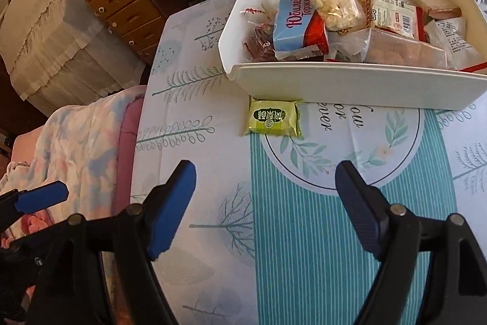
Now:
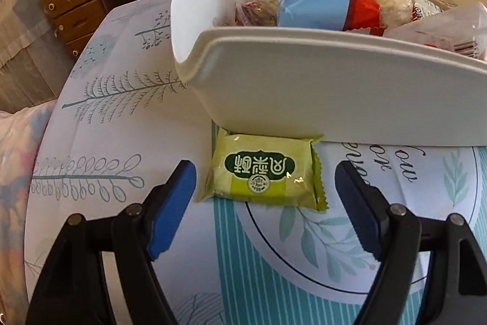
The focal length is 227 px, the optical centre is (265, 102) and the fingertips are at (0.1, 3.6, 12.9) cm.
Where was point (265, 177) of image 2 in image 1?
[272, 120]
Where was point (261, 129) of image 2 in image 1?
[271, 97]
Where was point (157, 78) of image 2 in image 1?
[215, 70]
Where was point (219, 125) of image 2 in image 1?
[252, 96]
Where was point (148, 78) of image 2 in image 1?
[210, 71]
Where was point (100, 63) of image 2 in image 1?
[174, 62]
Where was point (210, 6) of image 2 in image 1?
[238, 33]
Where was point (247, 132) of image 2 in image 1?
[265, 98]
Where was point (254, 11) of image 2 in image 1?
[264, 31]
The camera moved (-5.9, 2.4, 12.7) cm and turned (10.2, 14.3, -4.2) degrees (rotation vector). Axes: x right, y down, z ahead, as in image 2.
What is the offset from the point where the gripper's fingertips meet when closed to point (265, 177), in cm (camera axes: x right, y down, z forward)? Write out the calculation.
In image 1: (272, 120)
Lens distortion: small
Corrected for the turn = (272, 120) rotated by (-10.2, -14.3, 4.2) degrees = (211, 161)
Shift in x = 211 − 265 = -54 px
Pixels from centre = 211 − 265 = -54 px
Depth = (focal length × move right − pixels from centre × move ahead) ÷ shift = (227 × (-5.9) − (-54) × 12.7) ÷ (-54) = (-1339.3 − (-685.8)) ÷ (-54) = -653.5 ÷ (-54) = 12.1 cm
Right of the camera = (x − centre x) × depth ÷ focal length = (265 − 265) × 12.1 ÷ 227 = 0.0 cm
Down from the camera = (y − centre y) × depth ÷ focal length = (177 − 102) × 12.1 ÷ 227 = 4.0 cm
From the fingertips = (right, down, depth) − fingertips = (0.0, 4.0, 12.1) − (0.1, 3.6, 12.9) = (-0.1, 0.4, -0.8) cm
Would closing now pinch that exact spot? yes
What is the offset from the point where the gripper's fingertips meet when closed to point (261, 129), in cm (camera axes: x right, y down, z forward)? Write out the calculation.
In image 1: (271, 97)
Lens distortion: small
Corrected for the turn = (271, 97) rotated by (-10.2, -14.3, 4.2) degrees = (212, 137)
Shift in x = 212 − 261 = -49 px
Pixels from centre = 212 − 265 = -53 px
Depth = (focal length × move right − pixels from centre × move ahead) ÷ shift = (227 × (-5.9) − (-53) × 12.7) ÷ (-49) = (-1339.3 − (-673.1)) ÷ (-49) = -666.2 ÷ (-49) = 13.6 cm
Right of the camera = (x − centre x) × depth ÷ focal length = (261 − 265) × 13.6 ÷ 227 = -0.2 cm
Down from the camera = (y − centre y) × depth ÷ focal length = (129 − 102) × 13.6 ÷ 227 = 1.6 cm
From the fingertips = (right, down, depth) − fingertips = (-0.2, 1.6, 13.6) − (0.1, 3.6, 12.9) = (-0.3, -2.0, 0.7) cm
Would closing now pinch that exact spot? maybe
